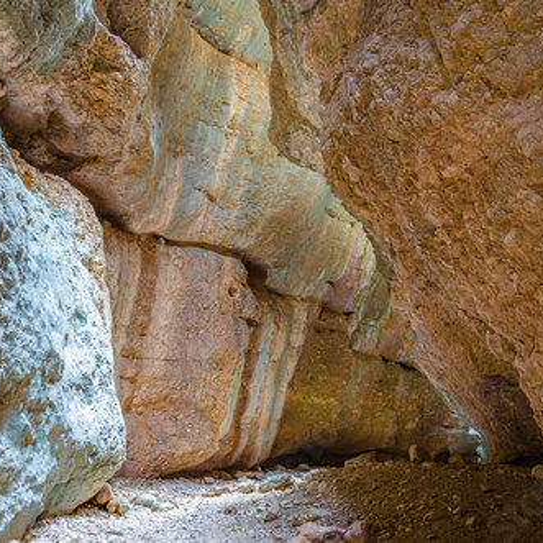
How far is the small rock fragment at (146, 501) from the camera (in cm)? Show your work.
Edges: (134, 497), (155, 501)
Actual span ≈ 20.9 cm
Span in pixels = √((155 - 134)² + (501 - 497)²) = 21 px
Focal length ≈ 490 px
Depth = focal length × actual span / span in pixels = 490 × 20.9 / 21 = 487.7 cm
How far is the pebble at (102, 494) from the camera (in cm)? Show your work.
Edges: (110, 484), (93, 503)
Actual span ≈ 21.0 cm
Span in pixels = √((110 - 93)² + (503 - 484)²) = 25 px
Depth = focal length × actual span / span in pixels = 490 × 21.0 / 25 = 411.6 cm
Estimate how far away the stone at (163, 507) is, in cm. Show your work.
Edges: (150, 506), (174, 505)
Actual span ≈ 23.4 cm
Span in pixels = √((174 - 150)² + (506 - 505)²) = 24 px
Depth = focal length × actual span / span in pixels = 490 × 23.4 / 24 = 477.8 cm
